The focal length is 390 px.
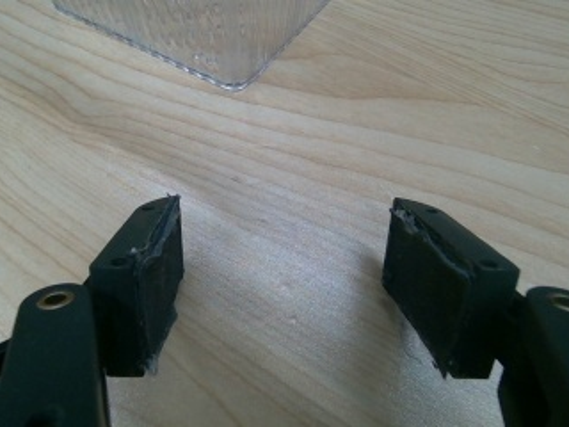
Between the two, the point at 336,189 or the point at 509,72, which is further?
the point at 509,72

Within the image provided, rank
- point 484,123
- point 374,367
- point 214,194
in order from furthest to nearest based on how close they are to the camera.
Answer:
point 484,123 → point 214,194 → point 374,367

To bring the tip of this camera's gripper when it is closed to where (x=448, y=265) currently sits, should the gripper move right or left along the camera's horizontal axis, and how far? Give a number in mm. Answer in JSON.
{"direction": "right", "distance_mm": 30}

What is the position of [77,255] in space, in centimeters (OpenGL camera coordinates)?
(-5.9, -1.2, -10.6)

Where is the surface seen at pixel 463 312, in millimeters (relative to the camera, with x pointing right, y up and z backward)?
(31, -17, -70)

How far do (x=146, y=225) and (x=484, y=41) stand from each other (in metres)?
0.157

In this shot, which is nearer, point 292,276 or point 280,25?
point 292,276

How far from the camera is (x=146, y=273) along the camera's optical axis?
0.068 meters

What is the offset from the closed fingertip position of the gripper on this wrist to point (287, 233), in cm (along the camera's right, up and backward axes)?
(0.1, 0.0, -0.1)

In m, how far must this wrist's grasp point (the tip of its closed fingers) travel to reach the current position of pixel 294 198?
0.014

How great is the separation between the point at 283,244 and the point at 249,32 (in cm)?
6.8

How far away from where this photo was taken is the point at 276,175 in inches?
4.87

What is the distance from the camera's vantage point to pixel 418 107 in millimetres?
143

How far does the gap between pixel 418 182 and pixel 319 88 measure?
50mm

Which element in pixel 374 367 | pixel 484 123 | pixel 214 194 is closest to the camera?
pixel 374 367

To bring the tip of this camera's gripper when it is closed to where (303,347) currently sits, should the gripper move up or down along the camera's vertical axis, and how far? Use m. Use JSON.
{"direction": "down", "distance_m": 0.028}

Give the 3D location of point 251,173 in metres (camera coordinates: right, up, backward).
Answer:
(-0.011, 0.013, -0.123)

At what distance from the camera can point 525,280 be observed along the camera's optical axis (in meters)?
0.113

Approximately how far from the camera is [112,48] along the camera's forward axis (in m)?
0.147

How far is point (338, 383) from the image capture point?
9.6cm

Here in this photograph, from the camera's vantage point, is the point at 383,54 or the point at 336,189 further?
the point at 383,54

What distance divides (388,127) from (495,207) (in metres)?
0.042

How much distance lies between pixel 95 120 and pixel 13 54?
0.172 ft

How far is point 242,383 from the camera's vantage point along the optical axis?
0.307ft

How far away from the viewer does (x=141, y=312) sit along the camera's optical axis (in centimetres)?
6.5

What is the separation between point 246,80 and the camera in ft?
0.456

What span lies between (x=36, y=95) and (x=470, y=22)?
0.177 m
